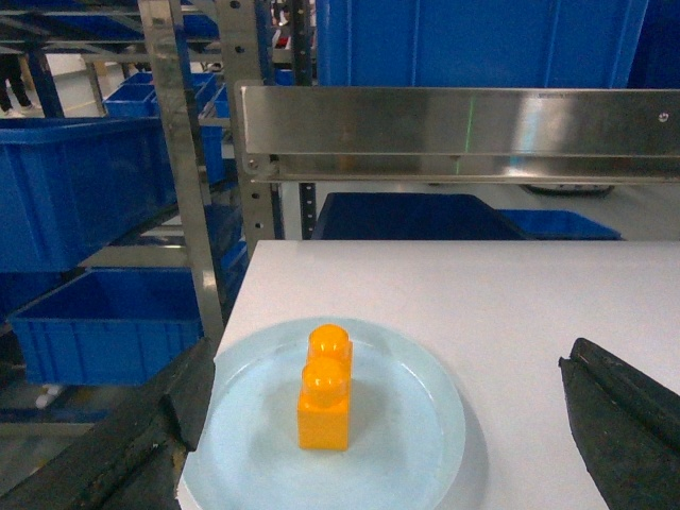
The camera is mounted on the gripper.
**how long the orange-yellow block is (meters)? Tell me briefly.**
Maybe 0.078 meters.

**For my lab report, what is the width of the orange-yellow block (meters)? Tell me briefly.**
I'd say 0.030 meters.

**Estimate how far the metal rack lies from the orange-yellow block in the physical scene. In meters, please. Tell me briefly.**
0.466 meters or so.

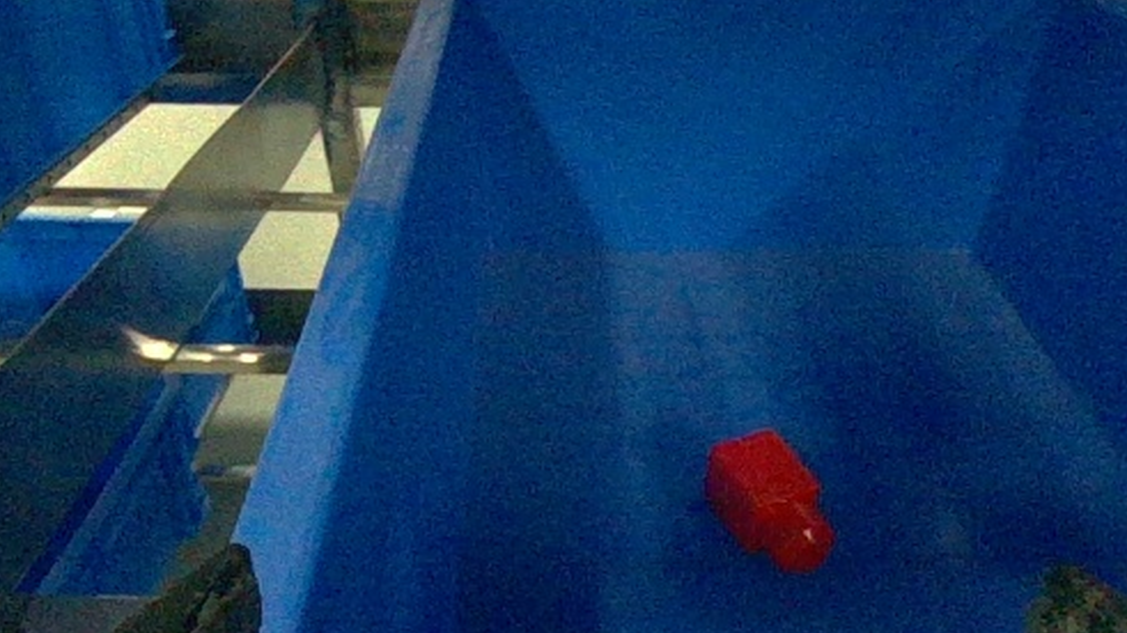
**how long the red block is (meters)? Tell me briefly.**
Maybe 0.063 meters.

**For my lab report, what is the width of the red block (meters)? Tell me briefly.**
I'd say 0.042 meters.

